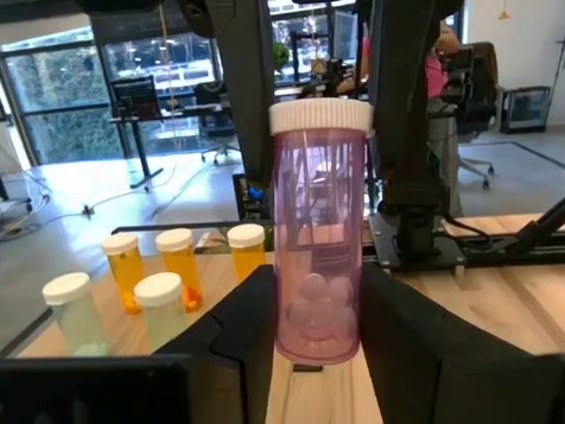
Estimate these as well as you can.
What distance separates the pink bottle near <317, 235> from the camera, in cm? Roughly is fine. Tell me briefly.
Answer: The pink bottle near <317, 235> sits about 9 cm away.
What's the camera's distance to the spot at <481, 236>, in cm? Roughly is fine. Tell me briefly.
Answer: 63 cm or so.
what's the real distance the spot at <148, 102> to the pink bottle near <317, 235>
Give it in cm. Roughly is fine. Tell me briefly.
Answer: Somewhere around 445 cm.
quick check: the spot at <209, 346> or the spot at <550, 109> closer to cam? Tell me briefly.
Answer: The spot at <209, 346>, by the look of it.
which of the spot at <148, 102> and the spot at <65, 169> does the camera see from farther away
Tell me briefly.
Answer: The spot at <65, 169> is deeper.
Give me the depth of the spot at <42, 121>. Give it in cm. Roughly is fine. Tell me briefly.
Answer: 462 cm.
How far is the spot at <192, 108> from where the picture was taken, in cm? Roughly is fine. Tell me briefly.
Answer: The spot at <192, 108> sits about 421 cm away.
